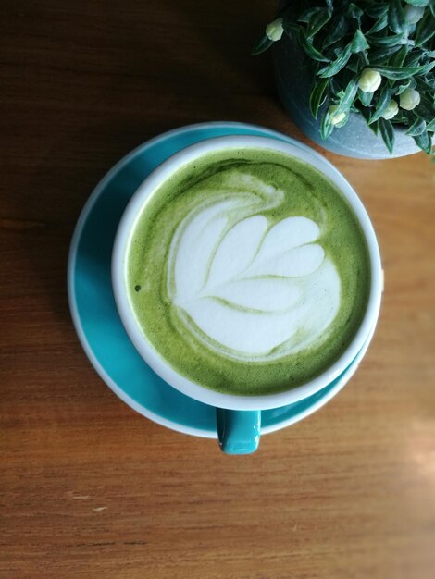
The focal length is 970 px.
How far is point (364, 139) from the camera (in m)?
0.421
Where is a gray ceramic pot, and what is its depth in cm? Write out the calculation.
Position in the image: (310, 127)
Edge pixels: (273, 58), (384, 158)
Size in pixels = √((384 - 273)² + (158 - 58)²) = 149 px
Real size ≈ 6.6 cm
Depth = focal length · real size / size in pixels = 970 · 6.6 / 149 = 43.0 cm
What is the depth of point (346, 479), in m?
0.470
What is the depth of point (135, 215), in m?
0.396
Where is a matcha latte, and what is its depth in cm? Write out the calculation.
Position in the image: (248, 271)
Edge pixels: (194, 160), (302, 384)
Size in pixels = √((302 - 194)² + (384 - 160)²) = 249 px
Real size ≈ 10.3 cm
Depth = focal length · real size / size in pixels = 970 · 10.3 / 249 = 40.1 cm
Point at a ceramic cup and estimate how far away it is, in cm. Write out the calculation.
Position in the image: (234, 405)
Edge pixels: (234, 136), (248, 452)
Size in pixels = √((248 - 234)² + (452 - 136)²) = 316 px
Real size ≈ 13.0 cm
Depth = focal length · real size / size in pixels = 970 · 13.0 / 316 = 39.9 cm
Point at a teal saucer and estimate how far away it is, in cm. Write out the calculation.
Position in the image: (104, 308)
Edge pixels: (115, 166), (190, 433)
Size in pixels = √((190 - 115)² + (433 - 166)²) = 277 px
Real size ≈ 12.5 cm
Depth = focal length · real size / size in pixels = 970 · 12.5 / 277 = 43.8 cm
